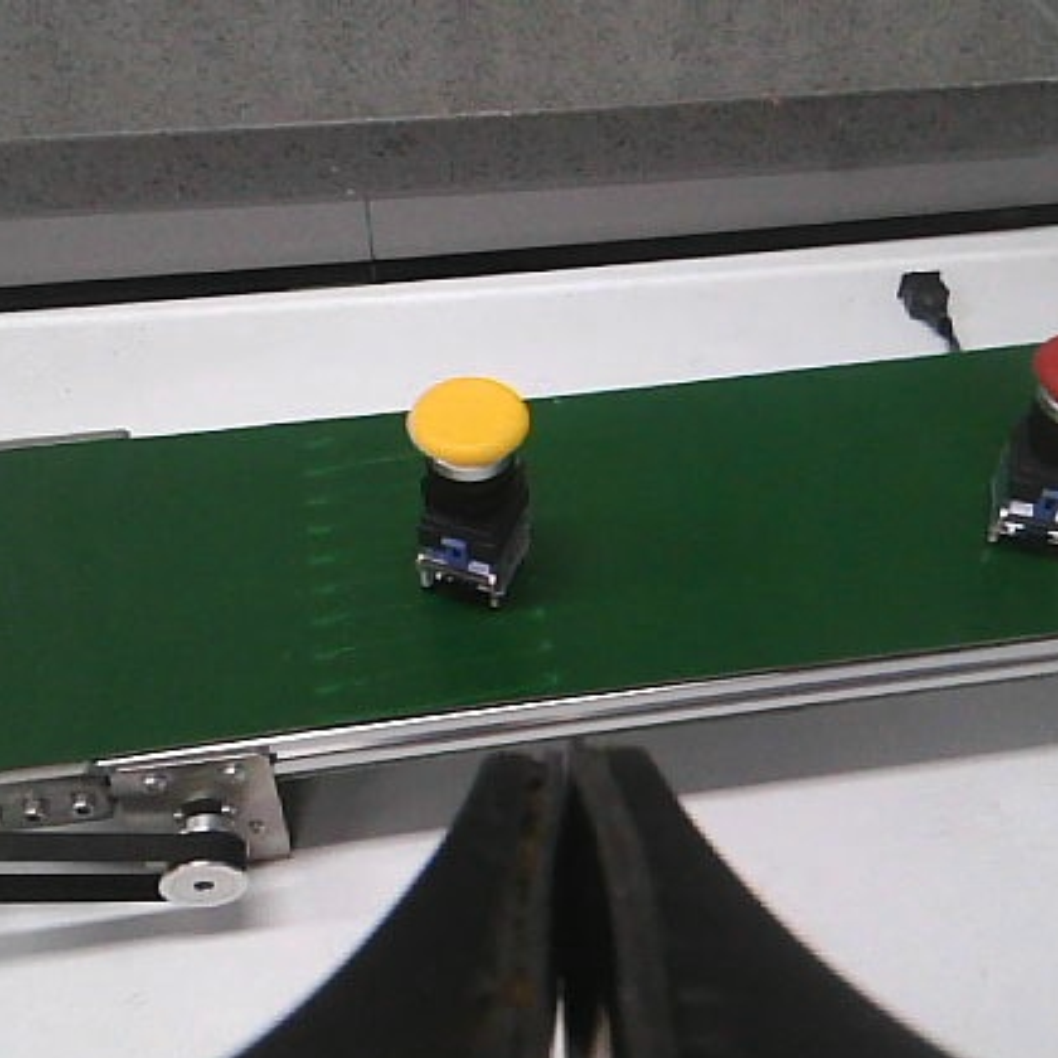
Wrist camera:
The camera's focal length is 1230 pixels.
Not the length, the width: how wide is the yellow button located at (469,421) in cm? Answer in a sentence. Answer: The true width of the yellow button located at (469,421) is 3.7 centimetres.
Compute the depth of the yellow button located at (469,421) in camera coordinates. (in cm) Answer in a sentence. Answer: Measured from the camera, the yellow button located at (469,421) is 38.0 centimetres away.
